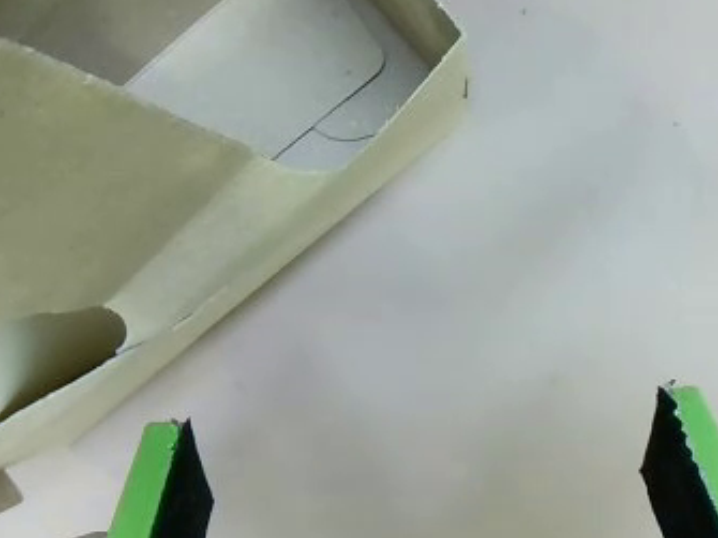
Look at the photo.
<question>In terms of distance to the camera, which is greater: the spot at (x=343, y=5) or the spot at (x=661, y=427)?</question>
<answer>The spot at (x=343, y=5).</answer>
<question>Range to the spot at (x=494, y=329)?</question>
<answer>Roughly 0.235 m.</answer>
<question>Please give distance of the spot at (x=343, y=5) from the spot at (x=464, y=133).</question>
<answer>Roughly 0.058 m.</answer>
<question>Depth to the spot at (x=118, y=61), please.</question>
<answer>Roughly 0.243 m.</answer>
